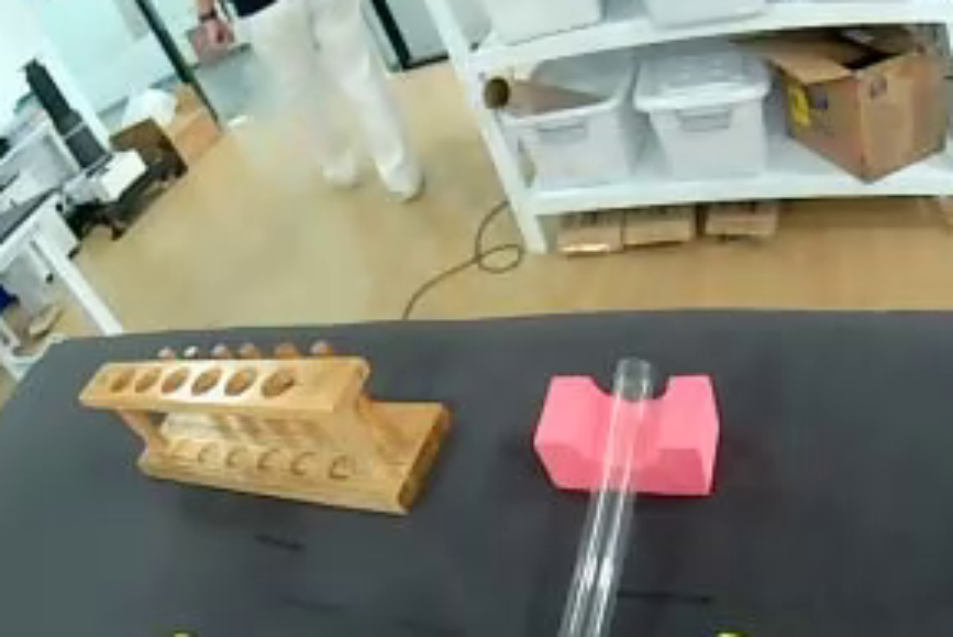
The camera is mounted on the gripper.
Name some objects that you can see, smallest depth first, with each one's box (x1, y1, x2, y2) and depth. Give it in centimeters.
1. pink block: [534, 376, 719, 495]; 29.3 cm
2. wooden test tube rack: [79, 343, 448, 515]; 48.5 cm
3. cardboard box: [745, 30, 950, 182]; 118.6 cm
4. white plastic storage bin: [633, 50, 772, 178]; 136.2 cm
5. white plastic storage bin: [501, 56, 640, 188]; 157.3 cm
6. cardboard box: [702, 201, 782, 241]; 159.3 cm
7. cardboard box: [623, 205, 696, 248]; 167.5 cm
8. cardboard box: [554, 211, 623, 254]; 179.6 cm
9. cardboard box: [168, 86, 221, 162]; 388.5 cm

